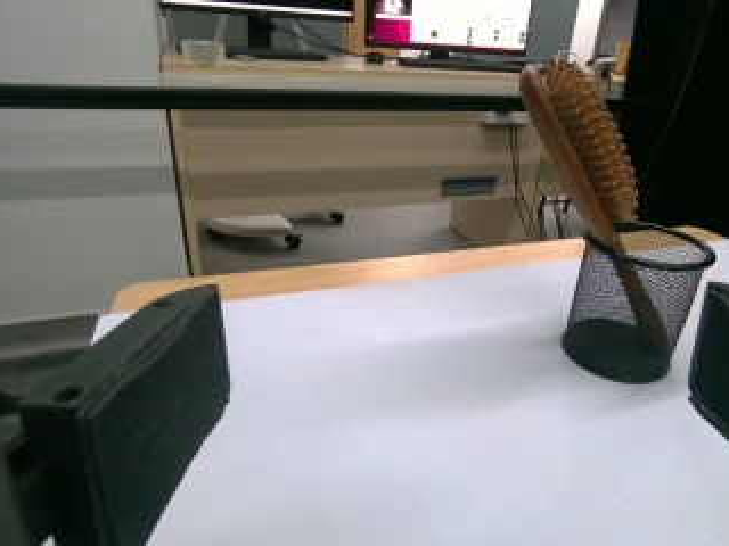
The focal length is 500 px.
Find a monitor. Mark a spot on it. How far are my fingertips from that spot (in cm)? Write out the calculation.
Where the fingertips would meet: pixel (446, 305), depth ≈ 11.4 cm
Monitor: pixel (445, 28), depth ≈ 172.4 cm
Forward = object depth - fingertip depth = 172.4 - 11.4 = 161.0 cm
Right of the fingertips ≈ 13.3 cm
Down from the fingertips ≈ -86.4 cm
Total distance = √(forward² + right² + down²) = √(161.0² + 13.3² + (-86.4)²) = 183.2 cm
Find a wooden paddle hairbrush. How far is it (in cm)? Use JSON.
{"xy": [575, 126], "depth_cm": 30.4}
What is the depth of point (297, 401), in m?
0.33
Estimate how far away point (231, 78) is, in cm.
124.1
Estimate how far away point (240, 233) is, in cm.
196.9
